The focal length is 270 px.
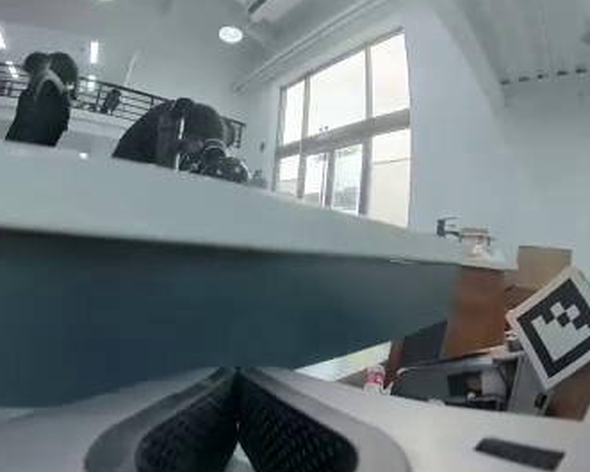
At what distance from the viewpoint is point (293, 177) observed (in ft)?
19.242

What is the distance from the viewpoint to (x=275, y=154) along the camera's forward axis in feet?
20.350

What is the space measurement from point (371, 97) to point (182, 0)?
15.003 feet

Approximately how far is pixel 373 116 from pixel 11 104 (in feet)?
22.543

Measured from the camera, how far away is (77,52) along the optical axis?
404.0cm

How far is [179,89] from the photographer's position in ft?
18.742

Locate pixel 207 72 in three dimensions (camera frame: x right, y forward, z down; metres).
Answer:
(-2.034, 5.911, -4.179)

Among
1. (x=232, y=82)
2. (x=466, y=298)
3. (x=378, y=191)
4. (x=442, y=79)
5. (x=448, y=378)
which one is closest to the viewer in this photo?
(x=448, y=378)

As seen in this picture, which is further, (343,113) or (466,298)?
(343,113)

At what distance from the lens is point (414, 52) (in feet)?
11.894

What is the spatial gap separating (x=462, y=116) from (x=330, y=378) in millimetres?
3654

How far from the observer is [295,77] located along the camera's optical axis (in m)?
5.803

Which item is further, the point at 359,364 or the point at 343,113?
the point at 343,113

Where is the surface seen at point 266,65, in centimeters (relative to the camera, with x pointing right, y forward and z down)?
(-51.2, 560.1, -394.7)

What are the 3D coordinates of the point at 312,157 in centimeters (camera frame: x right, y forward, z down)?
(39.6, 554.1, -162.0)

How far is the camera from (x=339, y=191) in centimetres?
501.2

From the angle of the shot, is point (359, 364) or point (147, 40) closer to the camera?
point (359, 364)

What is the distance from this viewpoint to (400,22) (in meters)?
3.865

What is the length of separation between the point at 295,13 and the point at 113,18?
4007 millimetres

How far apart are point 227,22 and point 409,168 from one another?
17.152 feet

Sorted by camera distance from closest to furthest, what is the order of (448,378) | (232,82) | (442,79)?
(448,378) < (442,79) < (232,82)

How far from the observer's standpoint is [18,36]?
3.034 meters

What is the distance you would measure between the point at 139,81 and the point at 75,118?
1.857 m
